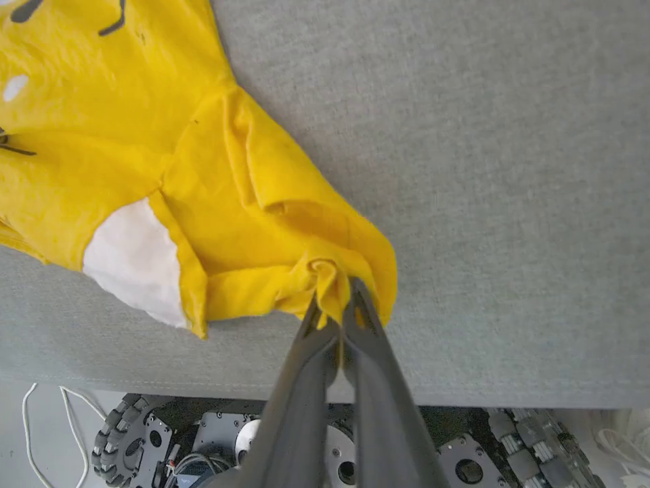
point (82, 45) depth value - 6.3 inches
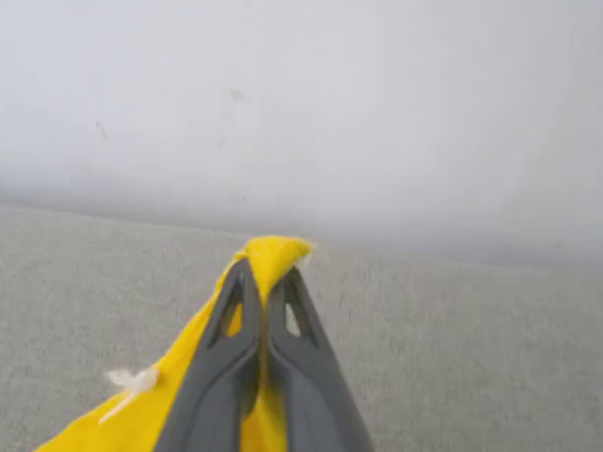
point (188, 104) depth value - 14.2 inches
